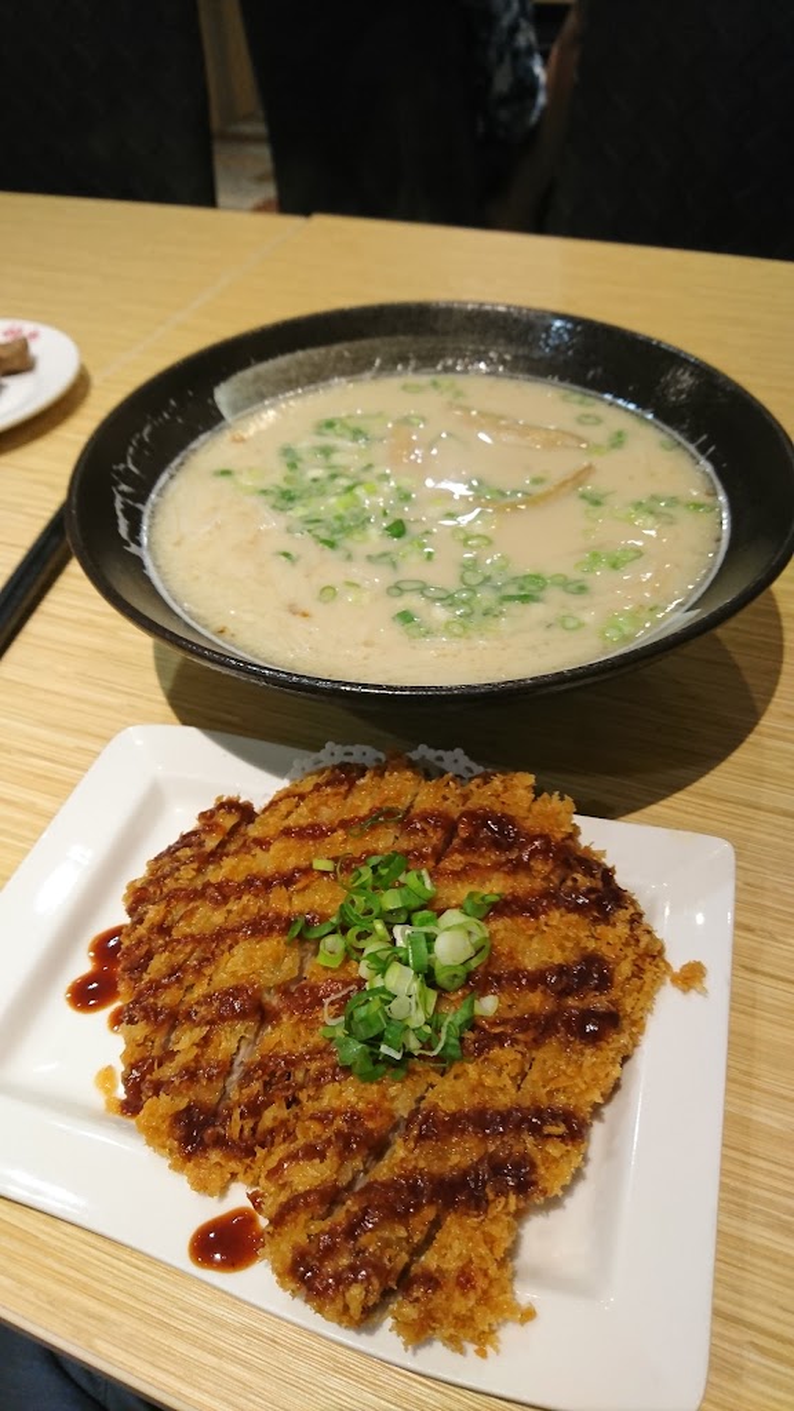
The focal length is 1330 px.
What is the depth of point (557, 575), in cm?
44.0
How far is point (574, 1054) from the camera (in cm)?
30.7
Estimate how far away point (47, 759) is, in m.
0.419
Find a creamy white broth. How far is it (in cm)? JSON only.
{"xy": [436, 531], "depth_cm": 47.0}
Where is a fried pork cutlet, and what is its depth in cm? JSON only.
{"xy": [392, 1136], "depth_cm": 29.9}
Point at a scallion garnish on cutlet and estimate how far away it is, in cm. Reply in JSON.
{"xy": [400, 965], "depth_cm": 31.6}
